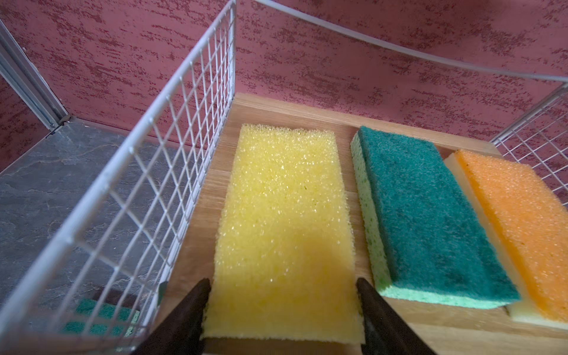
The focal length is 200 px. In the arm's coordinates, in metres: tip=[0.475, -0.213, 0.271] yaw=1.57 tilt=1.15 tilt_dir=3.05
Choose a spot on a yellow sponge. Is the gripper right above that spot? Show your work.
Yellow sponge: pixel (513, 202)
Going straight down, the gripper lands at: (280, 291)
Gap right in the picture ≈ 0.170 m
Gap up in the picture ≈ 0.055 m
Picture right, in the arm's axes = (cos(yaw), sin(yaw)) = (cos(1.57), sin(1.57)) = (0.001, 1.000)
Picture up, in the arm's axes = (-sin(yaw), cos(yaw)) = (-1.000, 0.001)
Move = gap right × picture right + gap up × picture up = 0.170 × (0.001, 1.000) + 0.055 × (-1.000, 0.001) = (-0.055, 0.170) m
New position = tip + move = (0.475, -0.213) + (-0.055, 0.170) = (0.420, -0.043) m
Length of the move = √((-0.055)² + 0.170²) = 0.179 m
Lined up (within 0.02 m)? 0.179 ≥ 0.02, so no
